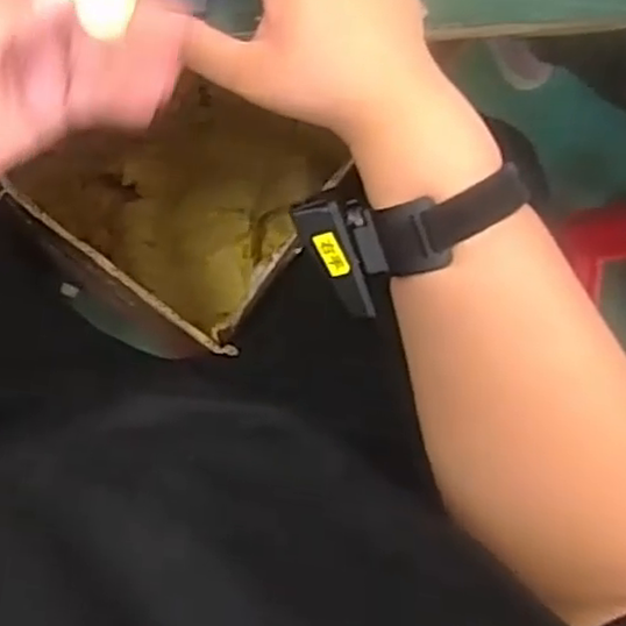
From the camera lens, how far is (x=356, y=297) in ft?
1.409

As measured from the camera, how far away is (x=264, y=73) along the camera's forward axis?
14.70 inches

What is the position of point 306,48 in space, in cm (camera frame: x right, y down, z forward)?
(-0.2, -12.9, 36.4)

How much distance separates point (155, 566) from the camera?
0.326 metres

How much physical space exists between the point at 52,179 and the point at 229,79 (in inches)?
28.72

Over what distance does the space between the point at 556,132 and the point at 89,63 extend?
0.948m

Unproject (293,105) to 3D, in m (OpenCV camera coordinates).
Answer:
(-0.009, -0.105, 0.378)

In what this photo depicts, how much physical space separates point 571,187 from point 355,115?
32.01 inches

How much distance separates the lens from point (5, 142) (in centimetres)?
32.9

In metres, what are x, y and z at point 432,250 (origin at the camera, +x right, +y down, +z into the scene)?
(0.056, -0.032, 0.386)

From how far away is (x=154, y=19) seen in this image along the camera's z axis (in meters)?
0.283

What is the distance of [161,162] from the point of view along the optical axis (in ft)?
3.446

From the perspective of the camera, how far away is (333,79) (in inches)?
14.51

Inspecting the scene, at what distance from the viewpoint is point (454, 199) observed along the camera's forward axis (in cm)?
38.2

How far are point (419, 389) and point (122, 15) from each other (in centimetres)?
25.3

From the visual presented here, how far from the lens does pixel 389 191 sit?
1.268ft
